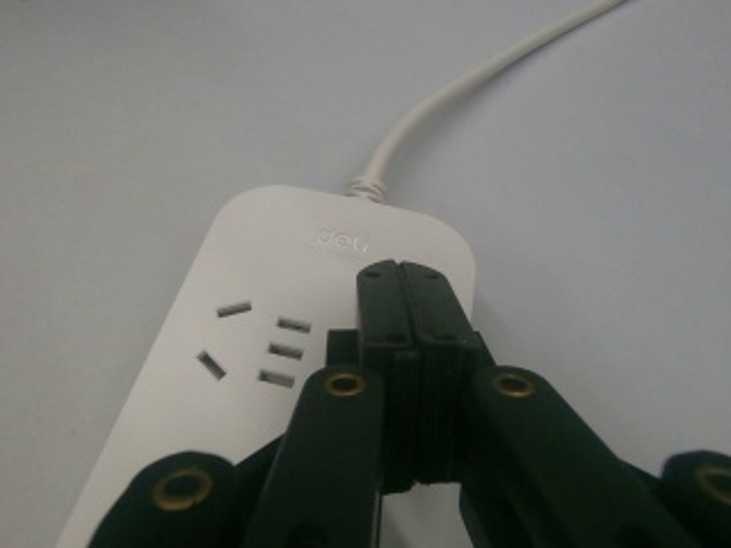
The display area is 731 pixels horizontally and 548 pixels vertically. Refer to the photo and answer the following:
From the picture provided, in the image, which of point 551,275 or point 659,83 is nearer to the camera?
point 551,275

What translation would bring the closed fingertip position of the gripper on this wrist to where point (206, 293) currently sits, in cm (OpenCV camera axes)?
(-4.3, -0.2, 0.9)

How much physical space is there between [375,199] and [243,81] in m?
0.10

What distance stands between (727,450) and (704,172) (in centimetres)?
11.6

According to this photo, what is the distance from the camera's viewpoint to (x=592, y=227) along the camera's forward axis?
186 mm

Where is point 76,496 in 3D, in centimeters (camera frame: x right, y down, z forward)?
(-7.3, 5.6, 12.1)

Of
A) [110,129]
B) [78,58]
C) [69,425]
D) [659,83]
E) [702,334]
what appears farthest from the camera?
[659,83]

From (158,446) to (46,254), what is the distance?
93mm

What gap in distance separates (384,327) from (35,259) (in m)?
0.14

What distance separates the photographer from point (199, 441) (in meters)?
0.10

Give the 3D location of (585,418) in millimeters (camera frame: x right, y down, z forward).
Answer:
(64, 42, 146)

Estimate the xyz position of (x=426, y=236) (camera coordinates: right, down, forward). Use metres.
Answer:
(0.016, -0.010, 0.138)

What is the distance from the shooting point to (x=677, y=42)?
0.841ft

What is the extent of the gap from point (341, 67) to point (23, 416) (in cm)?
18.1

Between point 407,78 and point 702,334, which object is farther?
point 407,78

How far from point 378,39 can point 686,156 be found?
14.4cm

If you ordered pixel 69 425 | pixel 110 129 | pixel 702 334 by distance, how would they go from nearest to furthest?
pixel 69 425 < pixel 702 334 < pixel 110 129

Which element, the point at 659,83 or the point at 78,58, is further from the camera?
the point at 659,83

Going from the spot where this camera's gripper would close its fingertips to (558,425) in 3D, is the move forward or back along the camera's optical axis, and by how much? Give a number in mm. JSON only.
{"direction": "back", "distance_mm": 49}

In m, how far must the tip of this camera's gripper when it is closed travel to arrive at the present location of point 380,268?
0.008

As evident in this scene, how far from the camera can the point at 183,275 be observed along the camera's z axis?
159 millimetres

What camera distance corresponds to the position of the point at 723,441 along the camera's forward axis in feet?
0.48

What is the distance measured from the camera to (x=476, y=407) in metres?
0.07

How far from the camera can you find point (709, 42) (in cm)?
25.9

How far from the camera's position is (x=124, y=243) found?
0.16m

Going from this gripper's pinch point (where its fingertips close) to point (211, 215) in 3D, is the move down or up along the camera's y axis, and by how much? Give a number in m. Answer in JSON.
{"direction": "up", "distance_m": 0.027}

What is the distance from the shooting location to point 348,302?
0.12 m
